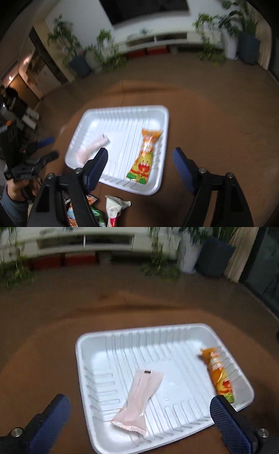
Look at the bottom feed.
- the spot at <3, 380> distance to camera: 22.9 centimeters
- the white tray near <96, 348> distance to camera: 31.6 centimeters
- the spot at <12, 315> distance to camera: 125.8 centimeters
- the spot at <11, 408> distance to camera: 20.1 centimeters
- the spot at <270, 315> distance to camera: 197.8 centimeters
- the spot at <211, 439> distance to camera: 22.8 centimeters
